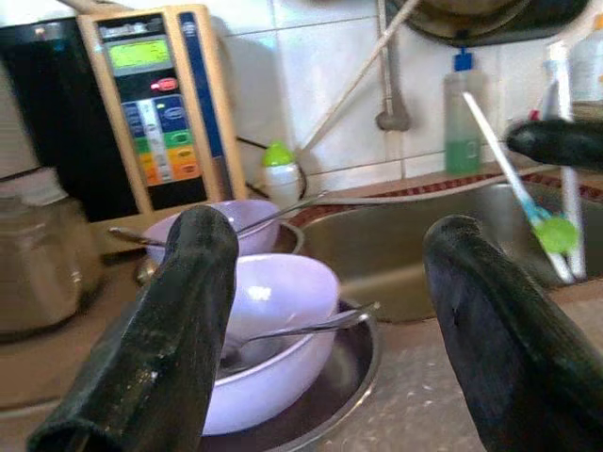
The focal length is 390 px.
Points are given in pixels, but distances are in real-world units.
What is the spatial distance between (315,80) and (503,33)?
331 mm

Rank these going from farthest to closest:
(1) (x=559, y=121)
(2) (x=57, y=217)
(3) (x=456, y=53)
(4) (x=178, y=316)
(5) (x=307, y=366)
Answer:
1. (3) (x=456, y=53)
2. (2) (x=57, y=217)
3. (1) (x=559, y=121)
4. (5) (x=307, y=366)
5. (4) (x=178, y=316)

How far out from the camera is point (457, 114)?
2.098ft

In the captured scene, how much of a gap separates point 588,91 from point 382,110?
1.205 ft

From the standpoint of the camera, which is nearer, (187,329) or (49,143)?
(187,329)

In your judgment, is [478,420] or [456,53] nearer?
[478,420]

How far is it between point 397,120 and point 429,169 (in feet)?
0.501

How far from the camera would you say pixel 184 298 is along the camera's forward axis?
0.216ft

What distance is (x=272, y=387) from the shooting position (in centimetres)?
19.9

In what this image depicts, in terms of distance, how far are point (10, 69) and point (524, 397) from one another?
53.8 centimetres

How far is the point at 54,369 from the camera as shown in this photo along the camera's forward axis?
0.315 metres

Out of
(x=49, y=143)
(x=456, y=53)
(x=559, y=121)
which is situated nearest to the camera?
(x=559, y=121)

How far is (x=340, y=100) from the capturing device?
24.65 inches

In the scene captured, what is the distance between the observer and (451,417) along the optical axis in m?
0.217

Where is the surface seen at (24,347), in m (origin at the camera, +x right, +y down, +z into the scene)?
(-0.260, 0.114, 0.351)

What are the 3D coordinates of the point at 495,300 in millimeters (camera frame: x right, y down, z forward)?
(35, 14, 68)

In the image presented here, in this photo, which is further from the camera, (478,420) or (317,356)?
(317,356)

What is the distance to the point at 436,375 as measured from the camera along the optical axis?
0.248 metres

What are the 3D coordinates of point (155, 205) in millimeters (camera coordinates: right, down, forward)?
(-187, -26, 477)

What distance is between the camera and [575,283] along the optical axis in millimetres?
329

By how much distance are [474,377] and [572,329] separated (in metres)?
0.022

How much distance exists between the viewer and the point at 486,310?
0.070 meters

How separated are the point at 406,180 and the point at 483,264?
25.15 inches
